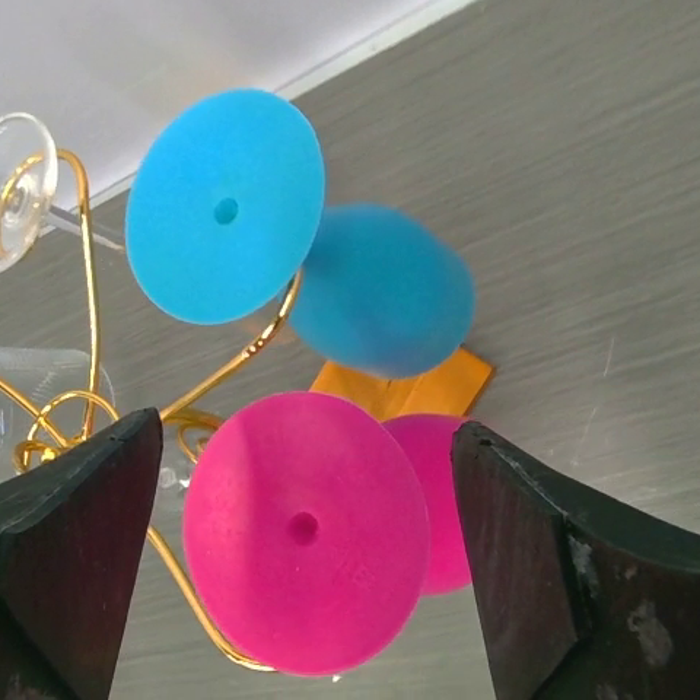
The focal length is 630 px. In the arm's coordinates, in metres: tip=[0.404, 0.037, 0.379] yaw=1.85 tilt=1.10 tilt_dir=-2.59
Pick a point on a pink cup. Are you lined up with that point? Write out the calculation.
Pink cup: at (305, 516)
Spot straight below the gripper: (346, 425)
Offset right in the picture ≈ -0.013 m
Offset up in the picture ≈ -0.024 m
Picture right, in the arm's axes = (cos(yaw), sin(yaw)) = (cos(1.85), sin(1.85)) = (-0.276, 0.961)
Picture up, in the arm's axes = (-sin(yaw), cos(yaw)) = (-0.961, -0.276)
Move = offset right × picture right + offset up × picture up = -0.013 × (-0.276, 0.961) + (-0.024) × (-0.961, -0.276) = (0.027, -0.006) m
Goal = tip + move = (0.404, 0.037) + (0.027, -0.006) = (0.431, 0.031) m
Length of the move = √(0.027² + (-0.006)²) = 0.028 m
Lined up (within 0.02 m)? 0.028 ≥ 0.02, so no
